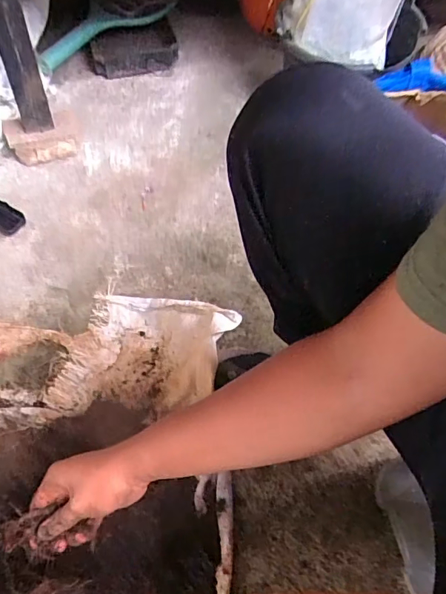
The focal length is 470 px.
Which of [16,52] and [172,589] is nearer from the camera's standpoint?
[172,589]

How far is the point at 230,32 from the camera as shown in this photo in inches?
47.84

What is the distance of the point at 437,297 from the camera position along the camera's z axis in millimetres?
313

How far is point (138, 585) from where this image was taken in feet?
1.828

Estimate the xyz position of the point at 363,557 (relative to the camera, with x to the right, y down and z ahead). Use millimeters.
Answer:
(199, 372, 633)

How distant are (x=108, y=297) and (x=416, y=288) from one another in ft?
1.912

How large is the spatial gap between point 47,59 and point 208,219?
0.497 m

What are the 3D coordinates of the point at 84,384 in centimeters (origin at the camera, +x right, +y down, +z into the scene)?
(-22.0, 14.1, 71.3)

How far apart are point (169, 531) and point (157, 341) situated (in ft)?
0.986

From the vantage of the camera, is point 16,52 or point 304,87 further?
point 16,52

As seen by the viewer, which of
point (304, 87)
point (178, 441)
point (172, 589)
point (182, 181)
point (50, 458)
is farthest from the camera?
point (182, 181)

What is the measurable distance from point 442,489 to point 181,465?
252mm

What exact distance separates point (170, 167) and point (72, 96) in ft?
1.001

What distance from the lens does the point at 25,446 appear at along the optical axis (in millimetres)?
645

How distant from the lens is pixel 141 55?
110.7cm

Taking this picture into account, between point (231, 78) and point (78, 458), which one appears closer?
point (78, 458)

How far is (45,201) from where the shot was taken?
0.922 m

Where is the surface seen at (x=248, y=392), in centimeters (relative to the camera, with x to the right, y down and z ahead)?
(2.3, 9.2, 43.5)

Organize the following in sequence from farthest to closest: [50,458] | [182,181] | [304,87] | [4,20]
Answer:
[182,181]
[4,20]
[50,458]
[304,87]

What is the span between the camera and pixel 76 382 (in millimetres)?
713

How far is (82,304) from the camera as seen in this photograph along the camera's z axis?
0.819 metres

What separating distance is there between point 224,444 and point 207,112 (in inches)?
32.10

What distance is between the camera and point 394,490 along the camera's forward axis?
0.640 meters
